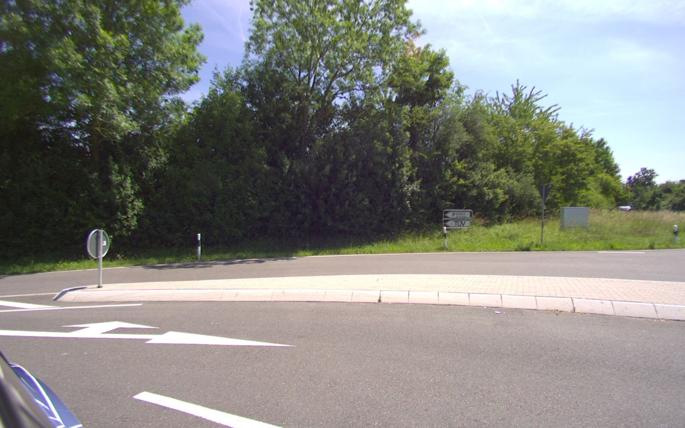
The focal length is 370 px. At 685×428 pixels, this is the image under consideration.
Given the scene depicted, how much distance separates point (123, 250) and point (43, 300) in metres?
9.07

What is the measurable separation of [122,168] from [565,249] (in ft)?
61.4

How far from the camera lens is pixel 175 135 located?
17122 mm

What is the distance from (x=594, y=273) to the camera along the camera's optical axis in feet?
30.7

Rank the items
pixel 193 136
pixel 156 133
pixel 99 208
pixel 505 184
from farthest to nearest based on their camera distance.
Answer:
pixel 505 184
pixel 156 133
pixel 193 136
pixel 99 208

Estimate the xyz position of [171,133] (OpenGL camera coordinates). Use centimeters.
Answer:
(-851, 389, -1811)

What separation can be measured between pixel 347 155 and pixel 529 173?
14.4 m

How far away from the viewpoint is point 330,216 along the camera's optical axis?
18305 millimetres

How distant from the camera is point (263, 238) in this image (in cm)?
1816

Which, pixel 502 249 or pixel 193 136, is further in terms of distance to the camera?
pixel 193 136

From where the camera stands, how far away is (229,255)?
16268mm

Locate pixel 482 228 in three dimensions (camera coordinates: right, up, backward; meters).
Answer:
(7.58, -0.76, -20.12)

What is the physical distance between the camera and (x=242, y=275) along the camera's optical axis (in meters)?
10.5

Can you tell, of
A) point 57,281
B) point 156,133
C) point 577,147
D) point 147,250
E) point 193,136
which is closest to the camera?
point 57,281

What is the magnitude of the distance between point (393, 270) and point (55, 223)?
46.1ft

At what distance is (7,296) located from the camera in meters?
7.87

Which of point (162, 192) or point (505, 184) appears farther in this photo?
point (505, 184)

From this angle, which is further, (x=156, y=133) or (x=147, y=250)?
(x=156, y=133)

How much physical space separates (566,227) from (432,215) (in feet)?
23.2

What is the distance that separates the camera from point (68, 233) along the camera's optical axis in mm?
14960

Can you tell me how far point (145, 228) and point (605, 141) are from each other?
68.5 m

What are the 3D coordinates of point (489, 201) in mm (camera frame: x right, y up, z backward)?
(8587, 708, -21745)

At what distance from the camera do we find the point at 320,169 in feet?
59.0
